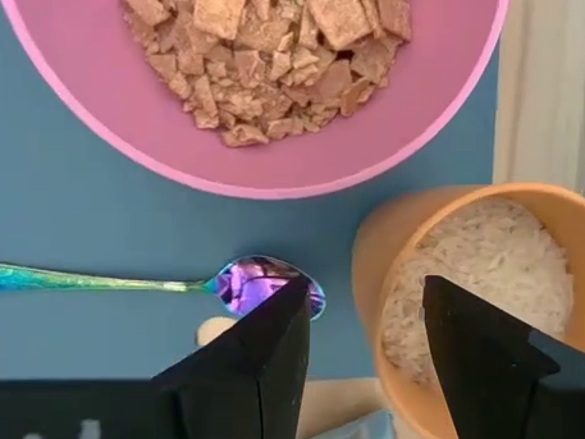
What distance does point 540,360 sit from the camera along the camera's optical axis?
0.06m

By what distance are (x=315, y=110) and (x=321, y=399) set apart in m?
0.15

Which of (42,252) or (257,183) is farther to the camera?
(42,252)

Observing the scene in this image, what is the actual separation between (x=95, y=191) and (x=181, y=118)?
6.1cm

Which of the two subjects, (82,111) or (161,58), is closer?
(82,111)

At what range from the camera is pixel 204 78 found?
0.548 feet

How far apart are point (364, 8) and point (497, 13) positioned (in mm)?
53

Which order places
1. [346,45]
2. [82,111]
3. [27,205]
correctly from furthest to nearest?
[27,205]
[346,45]
[82,111]

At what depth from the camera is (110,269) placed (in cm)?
20.4

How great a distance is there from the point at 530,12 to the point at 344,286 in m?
0.17

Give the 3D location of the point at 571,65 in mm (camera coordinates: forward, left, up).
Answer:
(201, -145, 80)

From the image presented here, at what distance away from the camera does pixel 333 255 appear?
0.21 m

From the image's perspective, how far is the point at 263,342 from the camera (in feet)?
0.23

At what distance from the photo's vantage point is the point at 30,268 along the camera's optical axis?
0.661ft

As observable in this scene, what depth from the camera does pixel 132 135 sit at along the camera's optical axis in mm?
133

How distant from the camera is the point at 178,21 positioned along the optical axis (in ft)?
0.52

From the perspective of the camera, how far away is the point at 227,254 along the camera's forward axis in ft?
0.67

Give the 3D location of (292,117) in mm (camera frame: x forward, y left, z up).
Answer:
(176, 0, 43)

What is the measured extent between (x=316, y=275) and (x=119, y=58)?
0.416 feet

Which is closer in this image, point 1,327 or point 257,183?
point 257,183

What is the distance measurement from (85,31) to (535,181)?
0.705 ft

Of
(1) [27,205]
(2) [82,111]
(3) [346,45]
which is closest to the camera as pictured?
(2) [82,111]

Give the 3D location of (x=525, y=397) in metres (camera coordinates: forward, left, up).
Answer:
(0.058, -0.035, -0.026)
